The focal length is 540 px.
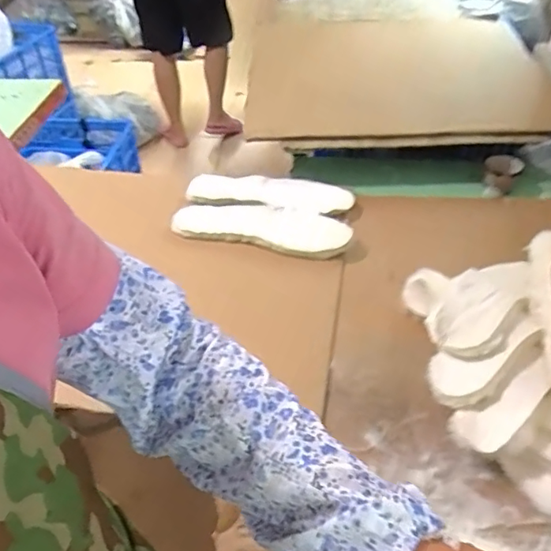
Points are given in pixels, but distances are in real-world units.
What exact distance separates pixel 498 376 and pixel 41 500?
17.83 inches

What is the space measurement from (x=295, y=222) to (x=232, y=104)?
214.4cm

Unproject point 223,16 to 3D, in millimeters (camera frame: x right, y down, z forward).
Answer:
(-197, -969, 2015)

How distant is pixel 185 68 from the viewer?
99.63 inches

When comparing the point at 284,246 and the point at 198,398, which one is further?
the point at 284,246

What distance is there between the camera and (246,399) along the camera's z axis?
12.82 inches

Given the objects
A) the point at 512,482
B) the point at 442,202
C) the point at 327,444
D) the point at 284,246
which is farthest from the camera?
the point at 442,202

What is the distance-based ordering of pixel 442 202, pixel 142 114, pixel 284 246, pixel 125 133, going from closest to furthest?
pixel 284 246 < pixel 442 202 < pixel 125 133 < pixel 142 114

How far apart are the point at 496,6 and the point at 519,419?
49.02 inches

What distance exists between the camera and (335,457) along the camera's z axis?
303 millimetres

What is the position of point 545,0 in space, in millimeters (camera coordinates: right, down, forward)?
(794, -808, 1583)

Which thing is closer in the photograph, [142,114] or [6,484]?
[6,484]

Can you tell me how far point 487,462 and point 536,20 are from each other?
124.2 centimetres

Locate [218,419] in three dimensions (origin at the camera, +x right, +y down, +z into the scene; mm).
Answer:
(-34, 86, 322)

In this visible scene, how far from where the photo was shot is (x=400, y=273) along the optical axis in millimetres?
792

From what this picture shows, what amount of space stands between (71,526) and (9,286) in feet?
0.380

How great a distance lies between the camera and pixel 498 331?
1.904 feet

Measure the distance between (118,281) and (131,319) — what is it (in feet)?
0.080

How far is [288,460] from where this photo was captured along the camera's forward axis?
30.1 cm

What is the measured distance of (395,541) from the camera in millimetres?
265

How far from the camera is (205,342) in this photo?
1.161 feet

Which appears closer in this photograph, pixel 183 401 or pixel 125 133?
pixel 183 401

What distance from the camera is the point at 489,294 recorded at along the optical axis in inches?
24.64
